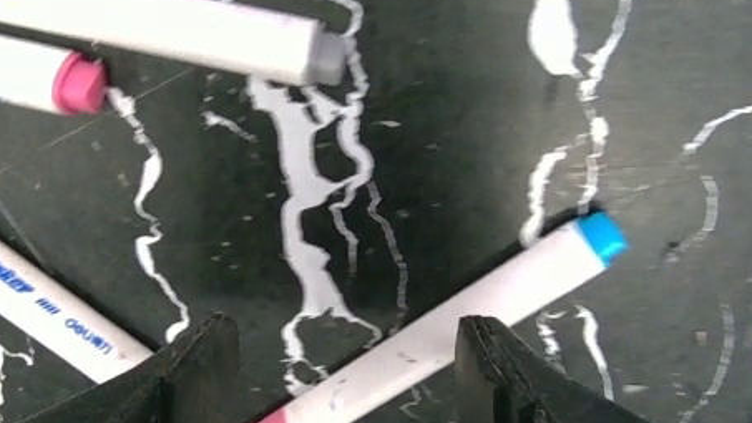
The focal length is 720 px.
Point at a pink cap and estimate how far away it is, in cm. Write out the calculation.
Position in the image: (77, 90)
Opposite edges: (69, 113), (91, 61)
Apparent size = sqrt((91 - 69)**2 + (113 - 61)**2) = 56 px
Physical size ~ 1.1 cm
Depth = focal length * physical size / apparent size = 720 * 1.1 / 56 = 14.1 cm
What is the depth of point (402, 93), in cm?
15.1
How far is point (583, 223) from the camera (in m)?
0.159
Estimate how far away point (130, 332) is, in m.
0.179
